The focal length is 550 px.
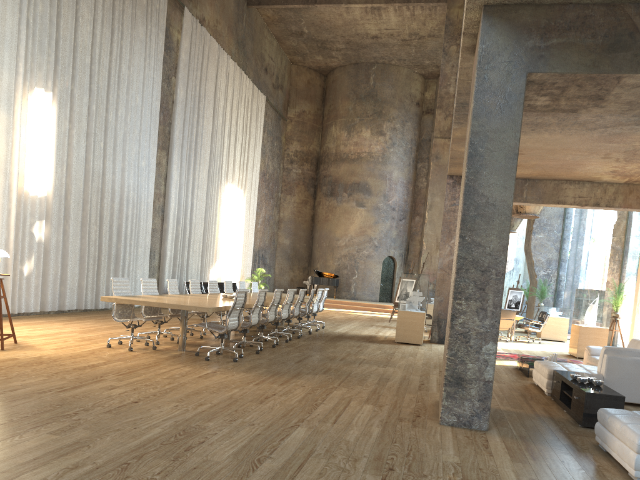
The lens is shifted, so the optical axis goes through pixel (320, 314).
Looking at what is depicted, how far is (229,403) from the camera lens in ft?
17.4

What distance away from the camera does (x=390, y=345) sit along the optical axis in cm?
1140

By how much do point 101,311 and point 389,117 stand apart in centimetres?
1799

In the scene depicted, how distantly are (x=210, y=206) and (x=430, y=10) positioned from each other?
36.6ft

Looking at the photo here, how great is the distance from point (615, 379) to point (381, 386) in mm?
3016

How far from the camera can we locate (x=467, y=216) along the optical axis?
16.6 feet

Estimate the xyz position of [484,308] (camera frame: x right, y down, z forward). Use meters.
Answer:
(1.51, -0.05, 5.06)

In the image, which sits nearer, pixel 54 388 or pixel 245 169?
pixel 54 388

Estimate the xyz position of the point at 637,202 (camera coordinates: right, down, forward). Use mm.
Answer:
(6775, -2376, 11708)

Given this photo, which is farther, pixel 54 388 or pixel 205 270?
pixel 205 270

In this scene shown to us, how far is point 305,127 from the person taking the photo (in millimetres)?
27546

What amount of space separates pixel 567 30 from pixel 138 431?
16.2ft

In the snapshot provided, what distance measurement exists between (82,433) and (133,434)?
36 centimetres

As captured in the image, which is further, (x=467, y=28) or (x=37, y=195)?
(x=37, y=195)

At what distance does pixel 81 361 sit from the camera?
22.2 ft

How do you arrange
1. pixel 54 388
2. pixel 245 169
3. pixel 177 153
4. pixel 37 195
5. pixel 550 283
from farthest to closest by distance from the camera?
pixel 245 169 → pixel 550 283 → pixel 177 153 → pixel 37 195 → pixel 54 388

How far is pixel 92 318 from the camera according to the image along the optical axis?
11625 mm

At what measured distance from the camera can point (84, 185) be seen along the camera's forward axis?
12219 millimetres

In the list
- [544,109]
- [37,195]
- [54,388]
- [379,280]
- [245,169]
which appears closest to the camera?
[54,388]

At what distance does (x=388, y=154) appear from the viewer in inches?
1033

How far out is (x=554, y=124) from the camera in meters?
8.15

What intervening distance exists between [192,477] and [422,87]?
2730 cm

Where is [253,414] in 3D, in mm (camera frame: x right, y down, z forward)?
(-601, 907, 4960)
